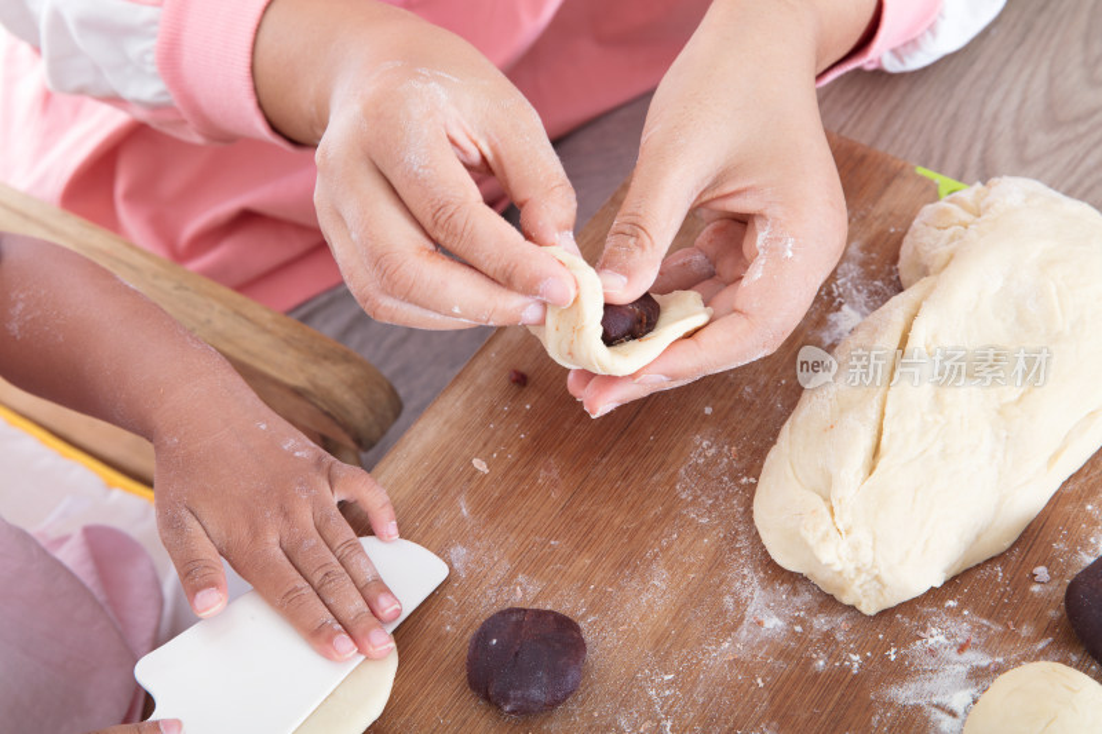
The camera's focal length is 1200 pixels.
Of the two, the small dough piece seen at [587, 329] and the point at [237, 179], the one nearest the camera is the small dough piece seen at [587, 329].
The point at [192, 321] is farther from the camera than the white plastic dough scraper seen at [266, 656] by 7.0 cm.
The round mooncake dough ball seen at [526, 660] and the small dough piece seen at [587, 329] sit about 12.8 cm from each other.
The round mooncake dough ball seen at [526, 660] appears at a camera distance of 45.5 cm.
